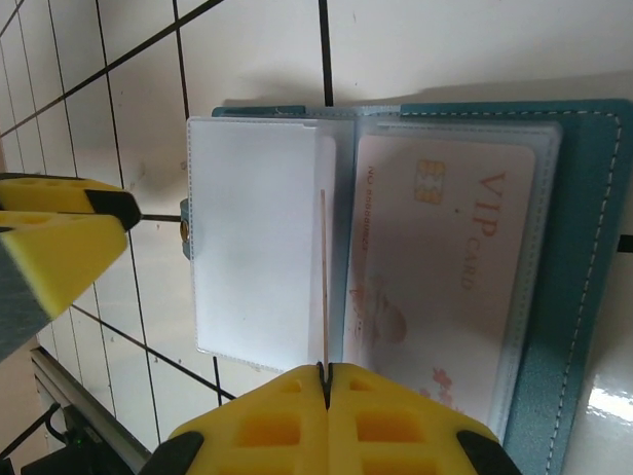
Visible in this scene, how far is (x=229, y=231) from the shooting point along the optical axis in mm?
154

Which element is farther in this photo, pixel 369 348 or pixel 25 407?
pixel 25 407

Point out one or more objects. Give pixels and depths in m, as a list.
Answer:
- white pocket page [253, 245]: 0.151 m
- pink card [443, 265]: 0.112 m
- card holder [582, 245]: 0.095 m

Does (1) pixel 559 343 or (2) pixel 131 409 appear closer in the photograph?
(1) pixel 559 343

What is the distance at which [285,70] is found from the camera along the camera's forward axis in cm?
15.7

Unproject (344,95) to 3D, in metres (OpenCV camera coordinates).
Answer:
(0.010, -0.049, 0.139)

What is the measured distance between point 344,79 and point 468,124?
52mm

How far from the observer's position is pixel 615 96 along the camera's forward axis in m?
0.088

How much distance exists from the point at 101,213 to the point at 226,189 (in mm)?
85

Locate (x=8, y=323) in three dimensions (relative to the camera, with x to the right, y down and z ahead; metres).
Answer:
(-0.108, 0.030, 0.142)

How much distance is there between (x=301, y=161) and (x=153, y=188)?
154mm

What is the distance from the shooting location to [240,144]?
146mm

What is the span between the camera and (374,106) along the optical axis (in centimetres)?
13.0

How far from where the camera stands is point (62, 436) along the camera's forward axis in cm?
49.3

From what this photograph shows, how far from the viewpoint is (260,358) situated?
158mm

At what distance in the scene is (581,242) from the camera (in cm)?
9.5

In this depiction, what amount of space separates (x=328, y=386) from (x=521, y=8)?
0.325 feet

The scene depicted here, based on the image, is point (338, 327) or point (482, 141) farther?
point (338, 327)
